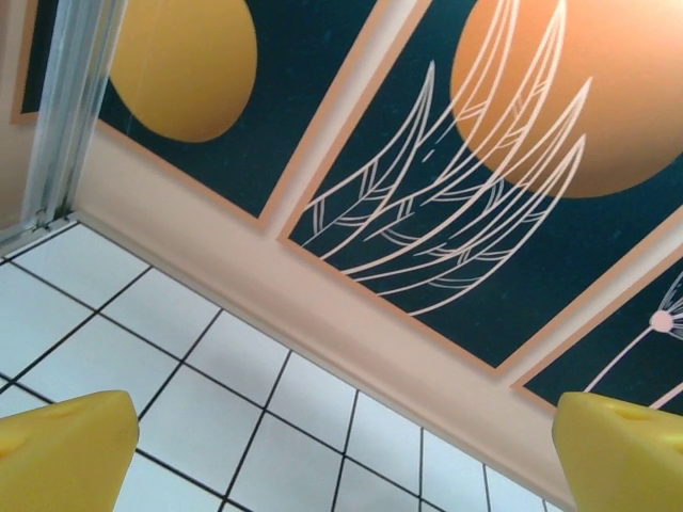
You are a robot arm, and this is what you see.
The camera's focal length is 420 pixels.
Between pixel (483, 264) and the patterned wall at (448, 213), what's the distance, in metres? A rough figure will do. Tell me briefly.
=> Straight line: 0.07 m.
Between pixel (473, 205) and pixel (457, 438), what's the distance, in metres? A rough figure will do. Tell me briefly.
=> Straight line: 0.33 m.
Between pixel (225, 132) and pixel (343, 177), what's the distance, in metres? A rough figure will do. Tell me briefly.
=> Straight line: 0.14 m.
